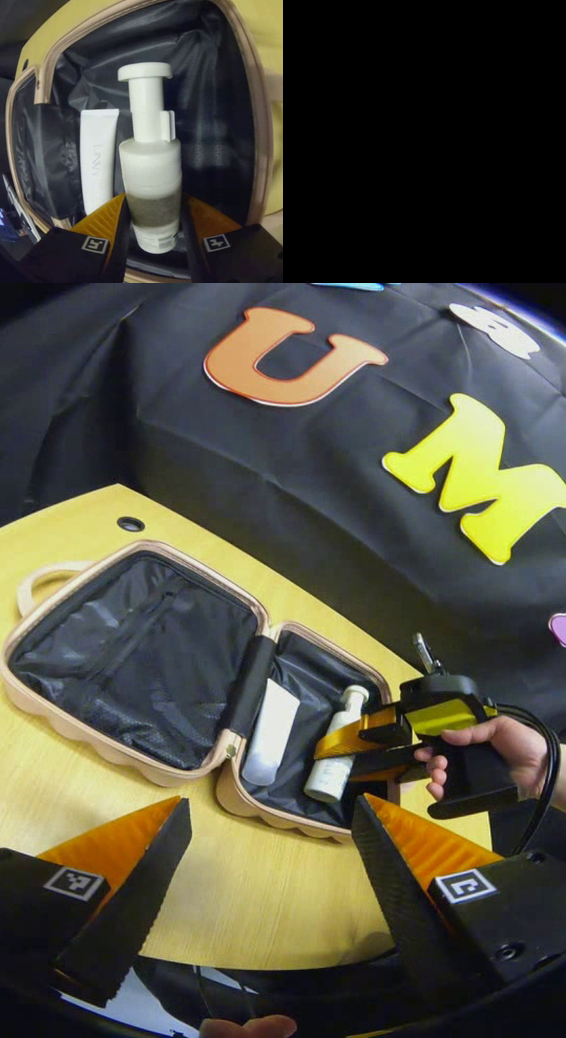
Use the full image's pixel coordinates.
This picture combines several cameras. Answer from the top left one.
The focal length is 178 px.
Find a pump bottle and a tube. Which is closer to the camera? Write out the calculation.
Pump bottle: at (149, 158), depth ≈ 9.3 cm
Tube: at (97, 158), depth ≈ 20.7 cm
Comparison: 9.3 < 20.7
Answer: pump bottle
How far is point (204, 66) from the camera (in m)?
0.155
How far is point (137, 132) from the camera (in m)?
0.102
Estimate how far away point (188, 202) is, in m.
0.117
